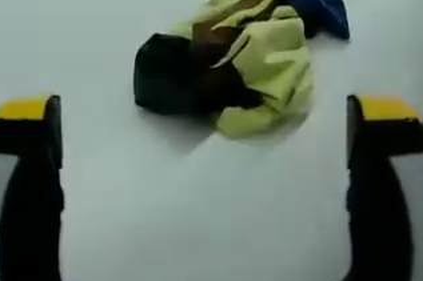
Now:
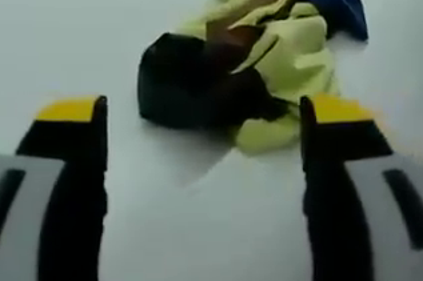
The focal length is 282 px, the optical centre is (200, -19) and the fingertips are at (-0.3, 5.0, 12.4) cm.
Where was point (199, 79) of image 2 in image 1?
[185, 73]
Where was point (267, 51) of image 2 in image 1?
[241, 48]
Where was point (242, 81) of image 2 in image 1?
[221, 75]
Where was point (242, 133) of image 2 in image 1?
[222, 119]
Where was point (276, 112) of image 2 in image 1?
[253, 101]
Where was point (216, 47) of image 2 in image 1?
[200, 45]
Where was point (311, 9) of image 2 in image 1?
[291, 12]
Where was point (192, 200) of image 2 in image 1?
[179, 177]
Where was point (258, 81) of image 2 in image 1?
[235, 75]
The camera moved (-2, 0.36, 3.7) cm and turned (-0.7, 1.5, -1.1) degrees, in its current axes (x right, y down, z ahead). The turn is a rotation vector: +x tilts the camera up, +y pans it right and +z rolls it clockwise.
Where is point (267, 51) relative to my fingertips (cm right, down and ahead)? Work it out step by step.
Match in image 1: (241, 48)
Lens distortion: small
Corrected for the turn = (241, 48) rotated by (0.7, -1.5, 1.1) degrees = (232, 45)
Parallax in x = 232 - 267 = -35 px
Pixels from centre = 232 - 200 = 32 px
Depth = (focal length * move right - pixels from centre * move ahead) / parallax = (282 * (-2) - 32 * 3.7) / (-35) = (-564 - 118.4) / (-35) = -682.4 / (-35) = 19.5 cm
Right of the camera: about 4.8 cm
Down from the camera: about 5.0 cm
From the fingertips = (right, down, depth) - fingertips = (4.8, 5.0, 19.5) - (-0.3, 5.0, 12.4) = (5.1, 0.0, 7.1) cm
If I closed now, would that point be between the fingertips? no
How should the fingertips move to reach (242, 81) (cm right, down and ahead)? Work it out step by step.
Match in image 1: (221, 75)
Lens distortion: small
Corrected for the turn = (221, 75) rotated by (0.7, -1.5, 1.1) degrees = (212, 71)
Parallax in x = 212 - 242 = -30 px
Pixels from centre = 212 - 200 = 12 px
Depth = (focal length * move right - pixels from centre * move ahead) / parallax = (282 * (-2) - 12 * 3.7) / (-30) = (-564 - 44.4) / (-30) = -608.4 / (-30) = 20.3 cm
Right of the camera: about 3.2 cm
Down from the camera: about 7.6 cm
From the fingertips = (right, down, depth) - fingertips = (3.2, 7.6, 20.3) - (-0.3, 5.0, 12.4) = (3.5, 2.6, 7.9) cm
If I closed now, would that point be between the fingertips? no
